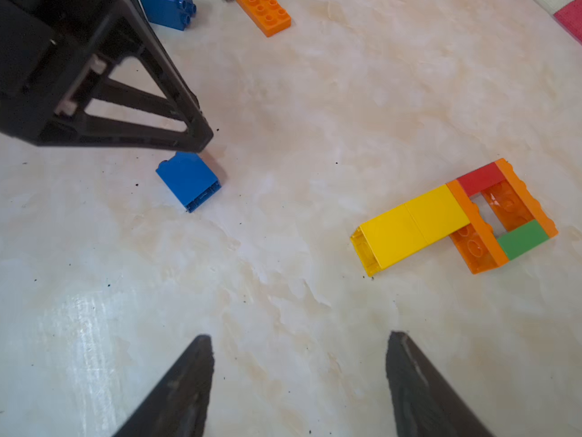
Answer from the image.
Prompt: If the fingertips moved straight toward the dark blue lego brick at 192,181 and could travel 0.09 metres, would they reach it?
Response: Nope.

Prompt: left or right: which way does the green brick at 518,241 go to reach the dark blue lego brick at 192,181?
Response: Left.

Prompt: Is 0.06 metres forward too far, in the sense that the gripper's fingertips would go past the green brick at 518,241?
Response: Nope.

